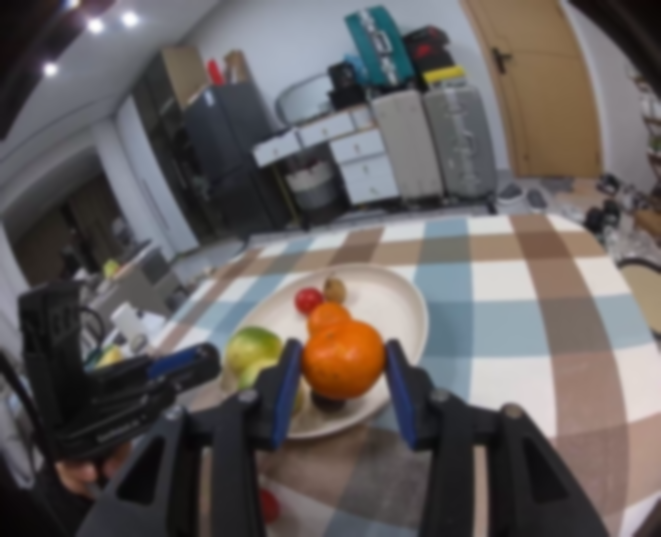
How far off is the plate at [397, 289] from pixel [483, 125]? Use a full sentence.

Pixel [483, 125] and the plate at [397, 289] are 140.1 centimetres apart.

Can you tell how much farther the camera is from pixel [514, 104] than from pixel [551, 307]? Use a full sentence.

The distance from the camera to pixel [514, 104] exceeds that to pixel [551, 307] by 99.2 centimetres.

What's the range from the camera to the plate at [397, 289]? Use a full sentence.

Looking through the camera, the plate at [397, 289] is about 24.3 centimetres away.

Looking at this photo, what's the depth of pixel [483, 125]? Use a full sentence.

The camera sees pixel [483, 125] at a depth of 103.5 centimetres.

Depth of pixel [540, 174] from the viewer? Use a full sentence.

Pixel [540, 174] is at a depth of 140.9 centimetres.

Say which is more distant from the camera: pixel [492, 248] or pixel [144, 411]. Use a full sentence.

Of the two, pixel [492, 248] and pixel [144, 411], the farther is pixel [492, 248].

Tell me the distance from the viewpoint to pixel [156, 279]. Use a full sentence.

The camera sees pixel [156, 279] at a depth of 143.4 centimetres.

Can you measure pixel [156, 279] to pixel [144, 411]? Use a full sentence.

Taking depth into account, pixel [156, 279] and pixel [144, 411] are 179.2 centimetres apart.

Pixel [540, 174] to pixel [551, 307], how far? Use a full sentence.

The vector from pixel [540, 174] to pixel [551, 307] has a length of 206.3 centimetres.

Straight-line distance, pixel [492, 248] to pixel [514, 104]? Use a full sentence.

The segment joining pixel [492, 248] and pixel [514, 104] has a length of 189.7 centimetres.

